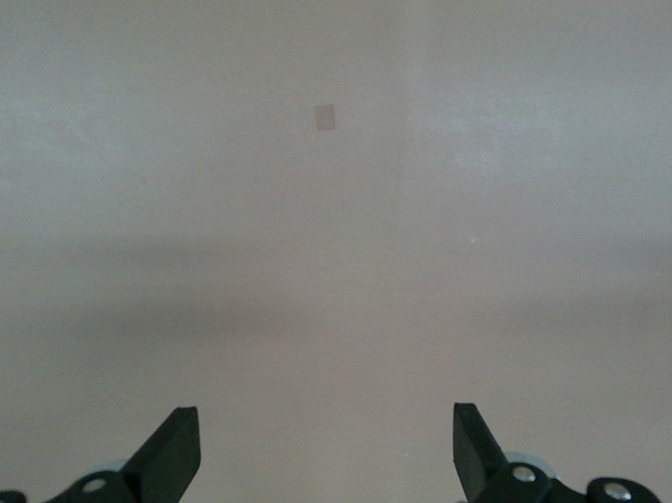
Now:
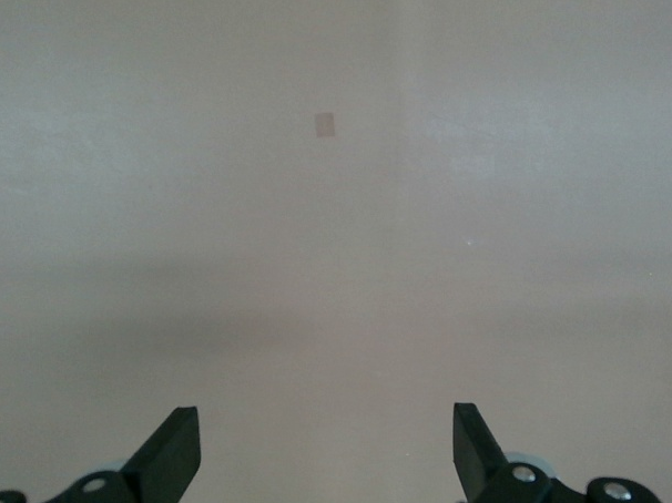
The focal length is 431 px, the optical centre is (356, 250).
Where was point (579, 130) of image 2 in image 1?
[588, 125]
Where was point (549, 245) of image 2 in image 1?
[554, 243]
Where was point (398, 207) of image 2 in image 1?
[400, 203]
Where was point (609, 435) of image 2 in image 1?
[610, 436]
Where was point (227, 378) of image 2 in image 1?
[224, 376]
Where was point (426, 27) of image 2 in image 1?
[432, 15]
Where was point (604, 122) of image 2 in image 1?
[615, 117]
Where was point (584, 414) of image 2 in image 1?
[586, 415]
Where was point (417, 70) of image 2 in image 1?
[422, 61]
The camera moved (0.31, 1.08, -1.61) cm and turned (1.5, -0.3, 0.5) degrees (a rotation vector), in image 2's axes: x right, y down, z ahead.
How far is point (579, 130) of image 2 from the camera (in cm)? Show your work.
In image 1: (588, 125)
Lens distortion: small
Without the rotation = (588, 125) rotated by (-1.5, 0.3, -0.5) degrees = (588, 135)
Disparity in x = 588 - 579 = 9 px, too small to triangulate
Depth: about 56.0 cm
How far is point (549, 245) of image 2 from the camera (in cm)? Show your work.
In image 1: (554, 243)
Lens distortion: small
Without the rotation = (554, 243) rotated by (-1.5, 0.3, -0.5) degrees = (557, 253)
Disparity in x = 557 - 549 = 8 px, too small to triangulate
Depth: about 58.2 cm
